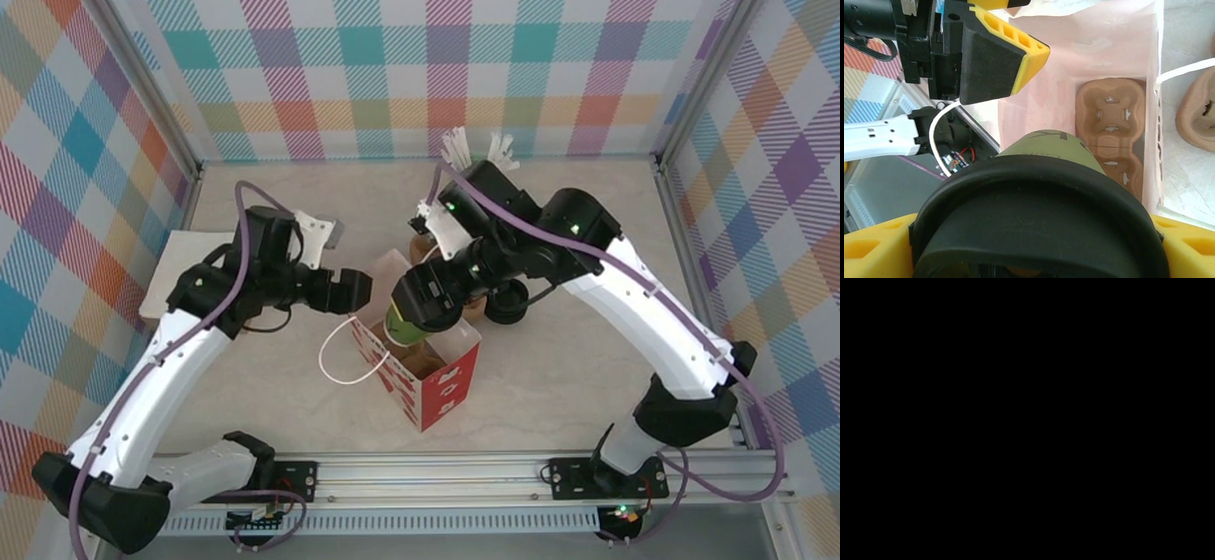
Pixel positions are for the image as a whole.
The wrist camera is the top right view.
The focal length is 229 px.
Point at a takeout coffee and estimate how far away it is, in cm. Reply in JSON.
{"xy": [1044, 157], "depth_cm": 6.9}
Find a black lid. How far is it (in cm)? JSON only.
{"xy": [1035, 226], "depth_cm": 5.6}
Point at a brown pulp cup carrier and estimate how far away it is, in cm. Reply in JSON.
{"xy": [1113, 130], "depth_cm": 36.9}
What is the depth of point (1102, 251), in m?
0.055
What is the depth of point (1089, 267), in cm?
5.0
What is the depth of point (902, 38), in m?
0.128
